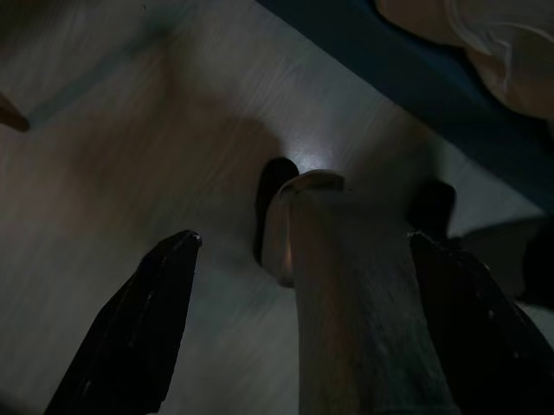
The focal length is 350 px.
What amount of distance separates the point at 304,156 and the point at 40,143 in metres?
0.404

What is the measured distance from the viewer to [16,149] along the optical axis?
1.741 ft

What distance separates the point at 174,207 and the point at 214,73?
216 millimetres

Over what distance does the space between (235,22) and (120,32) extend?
0.166 m

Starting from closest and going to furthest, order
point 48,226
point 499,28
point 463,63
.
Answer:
point 499,28
point 463,63
point 48,226

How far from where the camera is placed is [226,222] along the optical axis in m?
0.565

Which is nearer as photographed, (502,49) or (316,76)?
(502,49)

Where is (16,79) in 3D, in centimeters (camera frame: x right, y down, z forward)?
(-38.8, -18.6, 52.0)

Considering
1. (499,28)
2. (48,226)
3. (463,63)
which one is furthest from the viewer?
(48,226)

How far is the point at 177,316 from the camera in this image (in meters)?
0.089

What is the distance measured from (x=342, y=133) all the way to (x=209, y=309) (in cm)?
37.0

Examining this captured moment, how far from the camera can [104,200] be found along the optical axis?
556 millimetres

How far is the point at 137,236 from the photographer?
22.41 inches

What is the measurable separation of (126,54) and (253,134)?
21.7cm

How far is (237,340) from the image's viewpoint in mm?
631

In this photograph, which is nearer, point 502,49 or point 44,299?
point 502,49

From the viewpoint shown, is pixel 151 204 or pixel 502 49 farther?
pixel 151 204

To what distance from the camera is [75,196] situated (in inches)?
21.68

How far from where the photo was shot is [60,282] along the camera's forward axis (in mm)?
568

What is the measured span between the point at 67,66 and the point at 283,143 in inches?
13.33

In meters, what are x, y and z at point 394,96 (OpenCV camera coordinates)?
(0.181, -0.173, 0.557)

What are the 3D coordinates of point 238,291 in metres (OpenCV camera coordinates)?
(-0.070, 0.146, 0.603)

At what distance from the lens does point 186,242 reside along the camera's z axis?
10.0 centimetres
